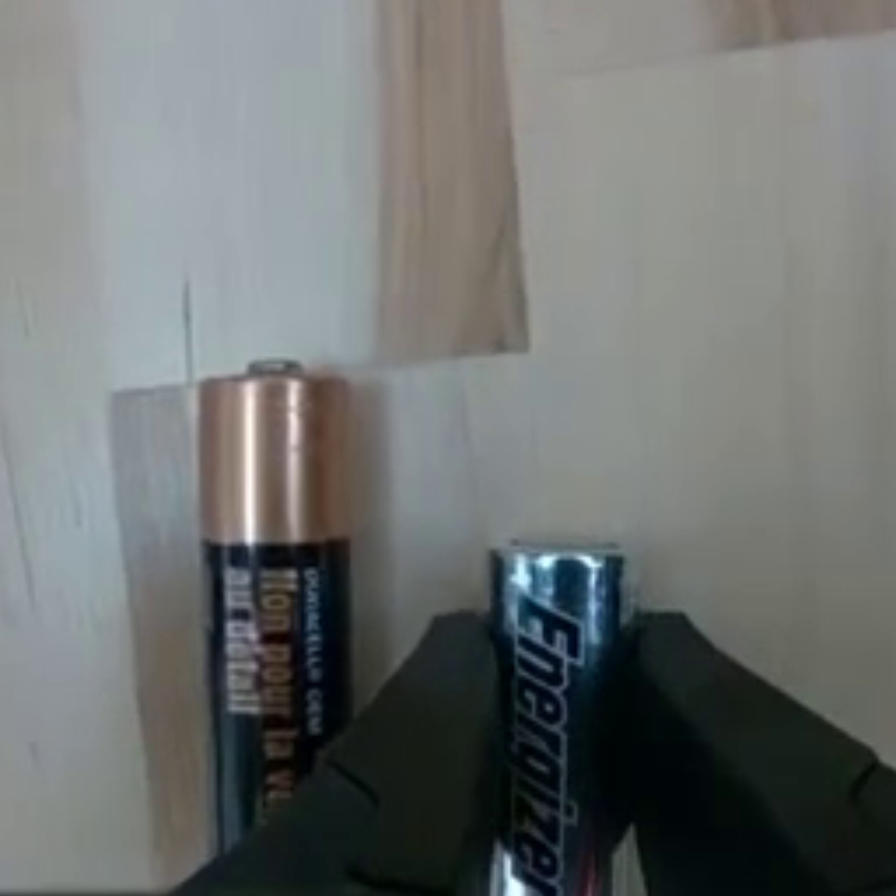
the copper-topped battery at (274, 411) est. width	0.5 inches
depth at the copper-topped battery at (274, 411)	3.7 inches
